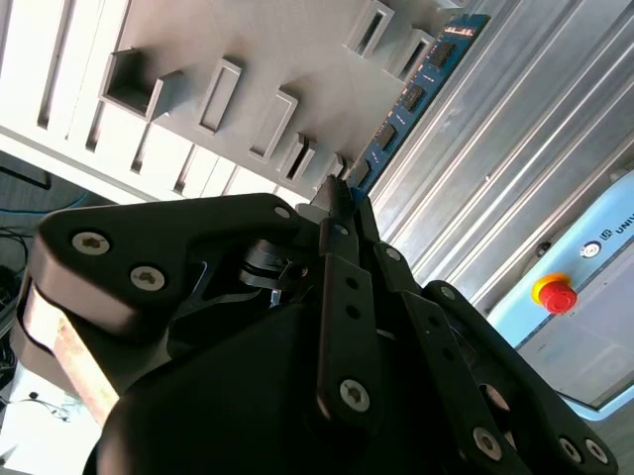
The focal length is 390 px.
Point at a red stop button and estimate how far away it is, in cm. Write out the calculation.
Position in the image: (558, 297)
Edge pixels: (545, 284), (569, 309)
Size in pixels = sqrt((569 - 545)^2 + (309 - 284)^2) = 35 px
Actual size ≈ 2.9 cm
Distance from the camera = focal length * actual size / size in pixels = 390 * 2.9 / 35 = 32.3 cm
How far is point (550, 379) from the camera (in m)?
0.432
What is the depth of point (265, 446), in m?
0.060
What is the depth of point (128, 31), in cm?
28.4
